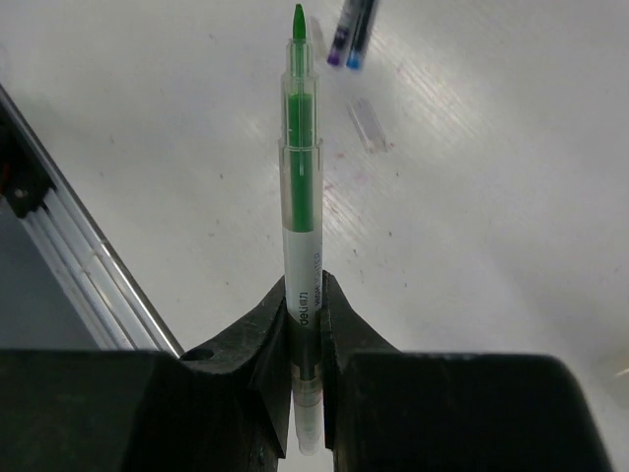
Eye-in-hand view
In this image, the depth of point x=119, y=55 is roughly 40 centimetres.
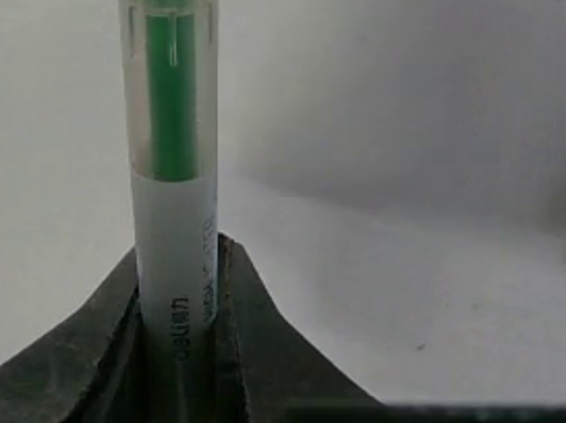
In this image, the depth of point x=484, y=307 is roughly 18 centimetres.
